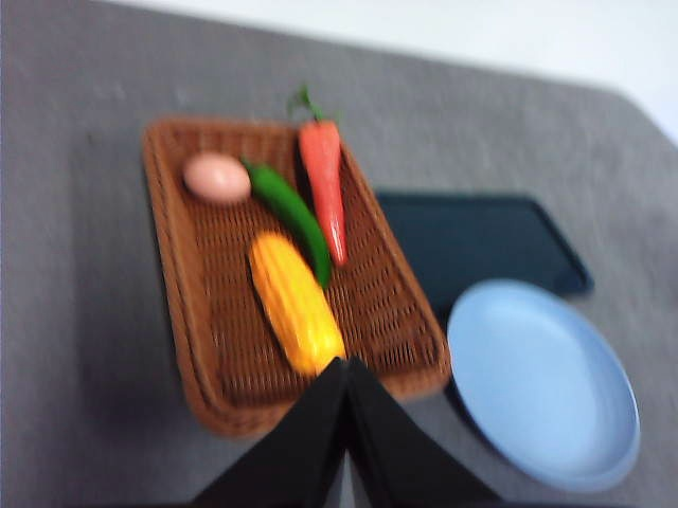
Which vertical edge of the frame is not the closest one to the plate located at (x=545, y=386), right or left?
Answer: Left
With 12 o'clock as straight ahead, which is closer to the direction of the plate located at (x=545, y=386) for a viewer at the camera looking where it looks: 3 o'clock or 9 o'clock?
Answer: 3 o'clock
